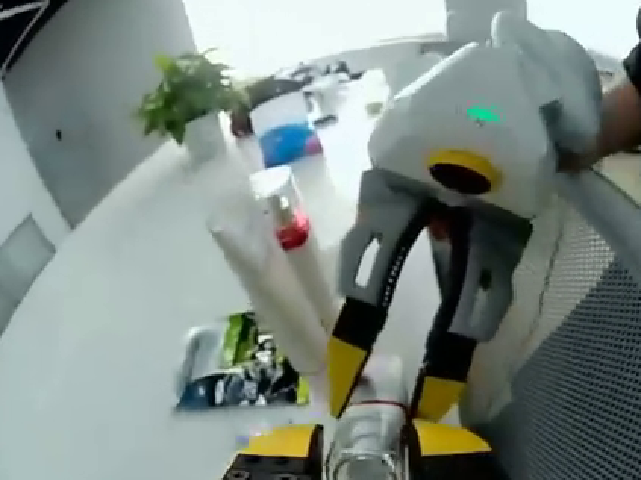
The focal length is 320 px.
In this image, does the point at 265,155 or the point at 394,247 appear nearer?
the point at 394,247

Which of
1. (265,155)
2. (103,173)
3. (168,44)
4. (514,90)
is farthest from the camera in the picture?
(103,173)

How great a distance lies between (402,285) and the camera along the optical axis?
32.9 cm

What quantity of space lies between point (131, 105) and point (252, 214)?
8.789 ft

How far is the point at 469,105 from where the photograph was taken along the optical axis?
0.271 ft

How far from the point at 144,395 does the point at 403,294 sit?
31.6 centimetres

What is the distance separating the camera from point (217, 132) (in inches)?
37.21

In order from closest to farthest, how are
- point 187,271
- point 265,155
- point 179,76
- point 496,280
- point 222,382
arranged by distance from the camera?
point 496,280 → point 222,382 → point 187,271 → point 265,155 → point 179,76

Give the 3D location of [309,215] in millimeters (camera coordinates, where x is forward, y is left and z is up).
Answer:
(489, 16, 37)

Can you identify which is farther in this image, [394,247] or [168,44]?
[168,44]

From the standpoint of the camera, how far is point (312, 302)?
0.247 metres

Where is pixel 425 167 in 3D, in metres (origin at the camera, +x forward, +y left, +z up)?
(0.106, -0.035, 0.026)

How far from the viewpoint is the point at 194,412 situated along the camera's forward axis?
0.878 ft

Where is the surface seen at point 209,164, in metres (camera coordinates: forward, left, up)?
(0.880, 0.321, 0.226)

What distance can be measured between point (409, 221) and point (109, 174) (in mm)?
3071

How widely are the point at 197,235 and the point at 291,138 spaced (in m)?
0.286

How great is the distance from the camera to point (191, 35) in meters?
1.852

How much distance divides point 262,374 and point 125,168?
111.47 inches

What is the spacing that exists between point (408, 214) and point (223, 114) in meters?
1.039

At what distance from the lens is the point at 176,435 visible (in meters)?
0.250

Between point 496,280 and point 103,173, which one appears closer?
point 496,280

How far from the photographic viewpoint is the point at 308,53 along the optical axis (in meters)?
1.963

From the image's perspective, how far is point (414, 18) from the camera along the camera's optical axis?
176.3cm
